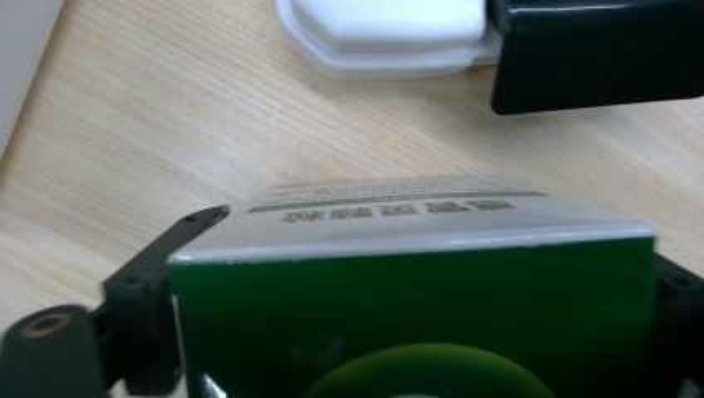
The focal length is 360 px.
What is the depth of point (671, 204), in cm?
13.1
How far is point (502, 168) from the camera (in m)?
0.128
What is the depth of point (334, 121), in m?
0.125
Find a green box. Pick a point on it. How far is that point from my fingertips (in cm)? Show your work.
Where the fingertips would meet: pixel (379, 219), depth ≈ 11.2 cm
Green box: pixel (460, 286), depth ≈ 5.5 cm
Forward = object depth − fingertip depth = 5.5 − 11.2 = -5.7 cm
Right of the fingertips ≈ 0.8 cm
Down from the fingertips ≈ 0.7 cm
Distance = √(forward² + right² + down²) = √((-5.7)² + 0.8² + 0.7²) = 5.8 cm
